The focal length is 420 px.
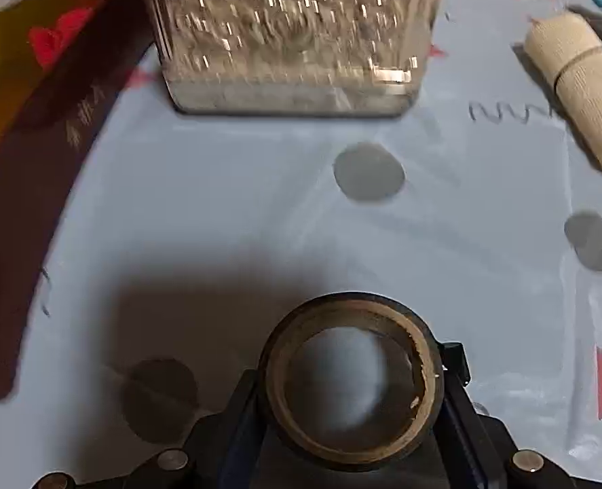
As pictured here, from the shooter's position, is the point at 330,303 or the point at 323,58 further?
the point at 323,58

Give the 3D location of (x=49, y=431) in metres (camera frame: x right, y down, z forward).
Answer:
(-0.097, 0.067, 0.124)

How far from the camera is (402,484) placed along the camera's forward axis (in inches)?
4.28

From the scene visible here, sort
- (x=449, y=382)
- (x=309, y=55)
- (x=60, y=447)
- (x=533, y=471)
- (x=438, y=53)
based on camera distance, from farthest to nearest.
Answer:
(x=438, y=53) > (x=309, y=55) > (x=60, y=447) > (x=449, y=382) > (x=533, y=471)

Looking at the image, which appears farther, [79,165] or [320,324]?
[79,165]

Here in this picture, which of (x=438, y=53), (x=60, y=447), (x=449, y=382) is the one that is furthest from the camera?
(x=438, y=53)

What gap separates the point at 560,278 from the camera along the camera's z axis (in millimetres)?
140

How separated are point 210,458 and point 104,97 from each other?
0.191 metres

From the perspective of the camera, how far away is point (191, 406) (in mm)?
127

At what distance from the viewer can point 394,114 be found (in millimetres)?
182

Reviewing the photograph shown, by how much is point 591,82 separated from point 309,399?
19.9cm

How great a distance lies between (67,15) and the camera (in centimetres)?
21.6

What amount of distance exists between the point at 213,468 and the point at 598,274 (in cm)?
15.7

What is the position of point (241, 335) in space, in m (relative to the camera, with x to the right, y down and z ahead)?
(-0.021, 0.031, 0.139)

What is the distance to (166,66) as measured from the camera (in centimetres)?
16.9

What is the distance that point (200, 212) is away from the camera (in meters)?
0.167

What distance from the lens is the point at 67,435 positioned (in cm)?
12.3

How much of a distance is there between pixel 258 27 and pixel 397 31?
0.053 metres

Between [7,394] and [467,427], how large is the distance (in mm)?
167

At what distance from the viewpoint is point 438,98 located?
19.4cm

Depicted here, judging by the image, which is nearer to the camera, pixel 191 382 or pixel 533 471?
pixel 533 471

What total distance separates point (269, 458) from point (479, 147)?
0.513ft

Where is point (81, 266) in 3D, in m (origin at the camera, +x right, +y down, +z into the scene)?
(-0.093, 0.008, 0.158)
